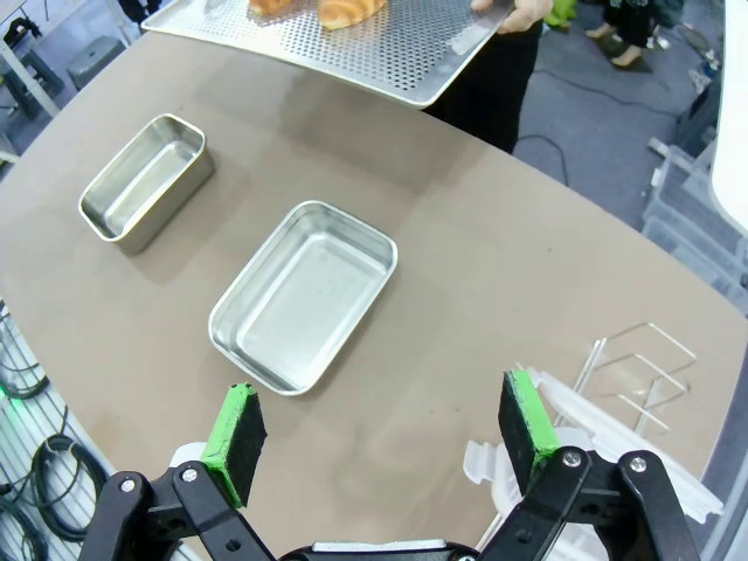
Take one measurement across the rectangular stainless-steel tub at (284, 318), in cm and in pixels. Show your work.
Actual span ≈ 12.7 cm
Opposite edges: (252, 259), (352, 329)
Span in the image = √((352 − 252)² + (329 − 259)²) = 122 px
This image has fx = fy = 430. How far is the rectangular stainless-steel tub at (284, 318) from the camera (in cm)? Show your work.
Distance = focal length × actual span ÷ span in the image = 430 × 12.7 ÷ 122 = 44.8 cm
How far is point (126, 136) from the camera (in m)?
0.584
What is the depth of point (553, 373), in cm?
41.0
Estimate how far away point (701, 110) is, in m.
1.318
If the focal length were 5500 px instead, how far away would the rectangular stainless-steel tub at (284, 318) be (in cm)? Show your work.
Distance = focal length × actual span ÷ span in the image = 5500 × 12.7 ÷ 122 = 572.5 cm
